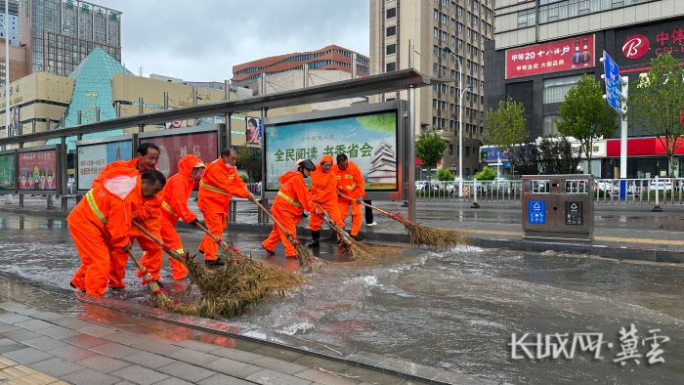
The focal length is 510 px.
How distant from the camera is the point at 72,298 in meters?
4.75

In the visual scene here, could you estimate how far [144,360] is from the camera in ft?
10.2

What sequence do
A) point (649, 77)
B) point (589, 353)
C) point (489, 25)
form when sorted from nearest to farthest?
1. point (589, 353)
2. point (649, 77)
3. point (489, 25)

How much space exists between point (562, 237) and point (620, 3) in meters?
36.8

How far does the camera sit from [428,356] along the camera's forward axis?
11.1ft

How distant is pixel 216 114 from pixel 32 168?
11474 millimetres

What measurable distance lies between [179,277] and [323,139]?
5612 mm

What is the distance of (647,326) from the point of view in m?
3.97

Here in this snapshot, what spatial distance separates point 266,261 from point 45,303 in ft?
10.7

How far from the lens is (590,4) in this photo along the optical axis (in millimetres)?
39062

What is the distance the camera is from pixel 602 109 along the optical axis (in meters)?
30.8

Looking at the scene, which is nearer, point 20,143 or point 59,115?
point 20,143

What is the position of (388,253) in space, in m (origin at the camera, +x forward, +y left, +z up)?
(8.03, -0.73, -0.96)

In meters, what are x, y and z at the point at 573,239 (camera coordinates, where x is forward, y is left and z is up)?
(8.52, -3.86, -0.79)

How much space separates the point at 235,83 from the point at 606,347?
15.0 metres

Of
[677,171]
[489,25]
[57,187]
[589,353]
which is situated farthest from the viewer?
[489,25]

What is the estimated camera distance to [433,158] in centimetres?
5312

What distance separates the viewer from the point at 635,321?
411 cm

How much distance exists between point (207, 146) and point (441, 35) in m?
59.3

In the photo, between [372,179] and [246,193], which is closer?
[246,193]

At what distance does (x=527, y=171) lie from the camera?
27.0 meters

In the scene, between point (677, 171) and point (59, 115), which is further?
point (59, 115)

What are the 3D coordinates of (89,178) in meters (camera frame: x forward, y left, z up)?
(16.83, 8.34, 0.47)
